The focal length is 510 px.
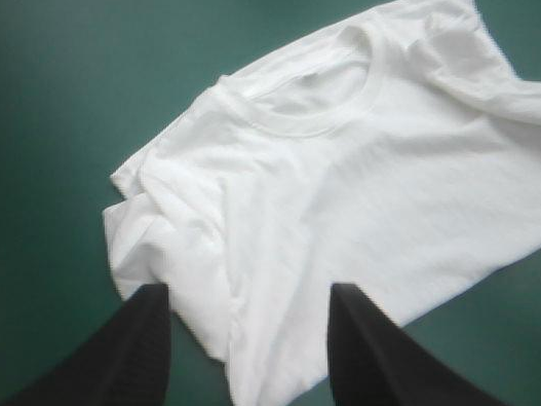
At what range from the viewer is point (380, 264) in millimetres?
453

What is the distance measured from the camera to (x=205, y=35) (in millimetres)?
539

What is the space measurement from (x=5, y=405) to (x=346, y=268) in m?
0.393

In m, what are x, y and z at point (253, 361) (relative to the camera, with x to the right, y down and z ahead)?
(-0.014, 0.126, 0.411)

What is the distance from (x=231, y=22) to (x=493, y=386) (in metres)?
0.428

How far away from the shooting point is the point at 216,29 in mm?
543

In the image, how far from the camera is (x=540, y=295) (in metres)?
0.455

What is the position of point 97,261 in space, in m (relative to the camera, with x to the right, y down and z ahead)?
(-0.151, 0.051, 0.439)

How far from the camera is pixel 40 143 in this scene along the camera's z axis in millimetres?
478

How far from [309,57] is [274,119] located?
0.089 metres

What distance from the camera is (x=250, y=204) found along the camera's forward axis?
0.456 meters

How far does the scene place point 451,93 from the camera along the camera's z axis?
1.730ft

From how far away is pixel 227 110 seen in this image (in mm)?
484

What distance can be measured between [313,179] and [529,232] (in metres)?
0.199

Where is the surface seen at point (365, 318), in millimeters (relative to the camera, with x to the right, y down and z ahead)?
(18, 22, 99)

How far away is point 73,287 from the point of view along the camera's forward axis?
16.88 inches

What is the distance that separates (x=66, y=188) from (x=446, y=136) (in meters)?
0.364

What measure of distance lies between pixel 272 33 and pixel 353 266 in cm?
26.8
